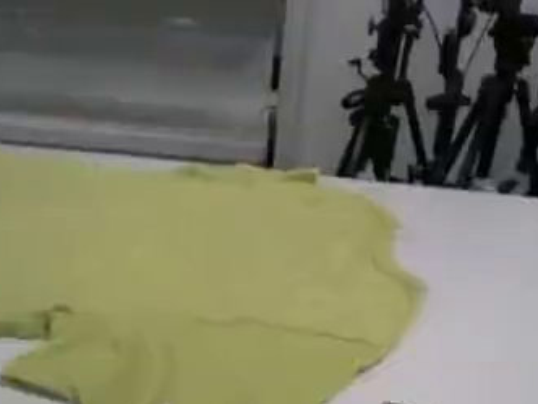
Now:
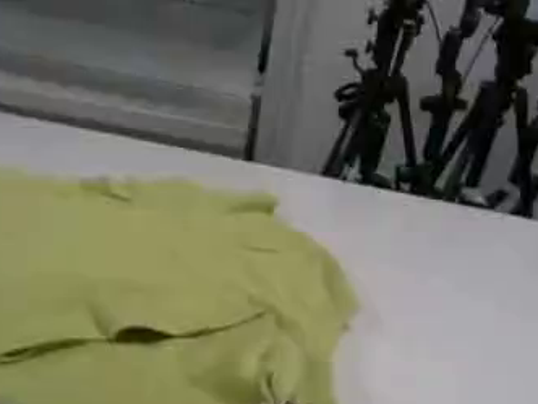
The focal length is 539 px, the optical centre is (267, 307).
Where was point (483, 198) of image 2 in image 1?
[495, 188]
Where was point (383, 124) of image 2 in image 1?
[392, 126]
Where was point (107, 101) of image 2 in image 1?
[129, 130]
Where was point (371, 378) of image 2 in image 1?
[442, 340]
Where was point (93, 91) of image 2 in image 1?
[113, 122]
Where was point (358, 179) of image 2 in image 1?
[374, 179]
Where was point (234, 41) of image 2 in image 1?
[242, 63]
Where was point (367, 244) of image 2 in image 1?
[407, 232]
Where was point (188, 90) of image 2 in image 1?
[201, 112]
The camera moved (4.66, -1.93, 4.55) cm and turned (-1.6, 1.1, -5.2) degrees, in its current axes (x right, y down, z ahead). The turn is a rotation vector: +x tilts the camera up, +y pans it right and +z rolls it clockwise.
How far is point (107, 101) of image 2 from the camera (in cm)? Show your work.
In image 1: (129, 130)
Lens distortion: small
Corrected for the turn = (129, 130) rotated by (1.6, -1.1, 5.2) degrees = (134, 100)
Disparity in x = 134 - 107 = 27 px
Pixels from centre = 134 - 267 = -133 px
Depth = (focal length × move right - pixels from centre × move ahead) / disparity = (539 × 4.66 - (-133) × 4.55) / 27 = (2511.74 - (-605.15)) / 27 = 3116.89 / 27 = 115.4 cm
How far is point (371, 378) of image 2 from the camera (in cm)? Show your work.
In image 1: (442, 340)
Lens distortion: small
Corrected for the turn = (442, 340) rotated by (1.6, -1.1, 5.2) degrees = (427, 340)
Disparity in x = 427 - 371 = 56 px
Pixels from centre = 427 - 267 = 160 px
Depth = (focal length × move right - pixels from centre × move ahead) / disparity = (539 × 4.66 - 160 × 4.55) / 56 = (2511.74 - 728) / 56 = 1783.74 / 56 = 31.9 cm
